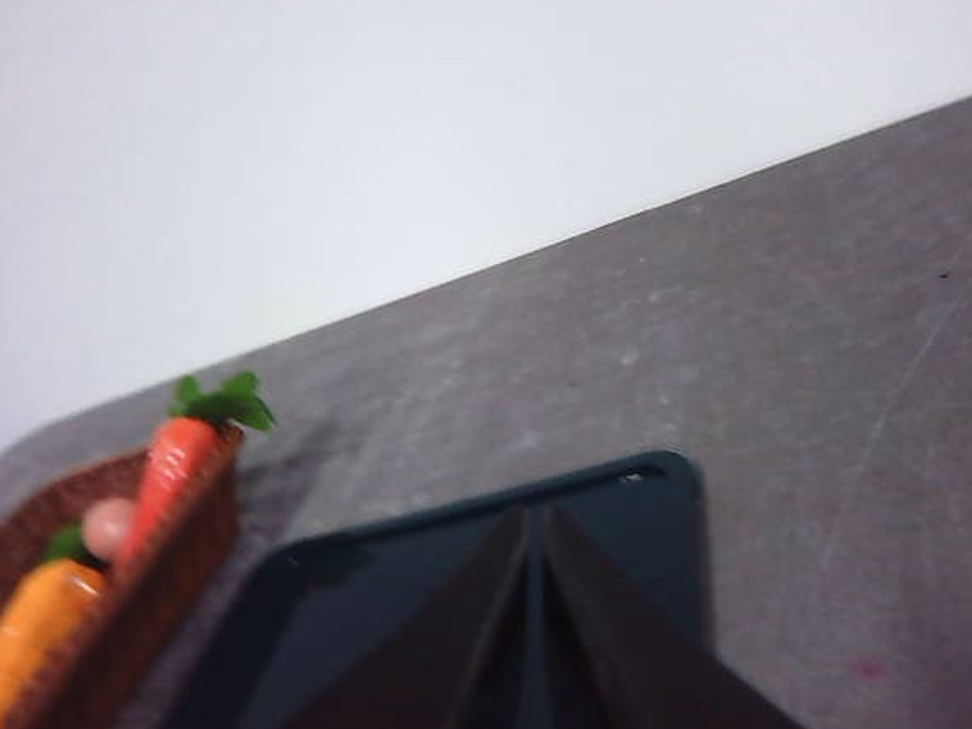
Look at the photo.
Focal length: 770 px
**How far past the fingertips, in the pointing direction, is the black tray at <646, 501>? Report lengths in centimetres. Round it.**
I'd say 21 cm.

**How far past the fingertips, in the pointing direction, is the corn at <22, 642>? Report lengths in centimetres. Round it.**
I'd say 21 cm.

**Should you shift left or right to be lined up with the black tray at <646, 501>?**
Right, no doubt.

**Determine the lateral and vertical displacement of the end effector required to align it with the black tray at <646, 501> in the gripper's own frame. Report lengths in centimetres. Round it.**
You'd move 5 cm right and 13 cm down.

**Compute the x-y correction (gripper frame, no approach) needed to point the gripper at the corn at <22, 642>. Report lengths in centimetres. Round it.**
Go 27 cm left and 22 cm down.

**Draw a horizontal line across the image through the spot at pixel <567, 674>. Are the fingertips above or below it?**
In the image, the fingertips are above the spot at pixel <567, 674>.

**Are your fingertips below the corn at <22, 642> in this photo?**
No.

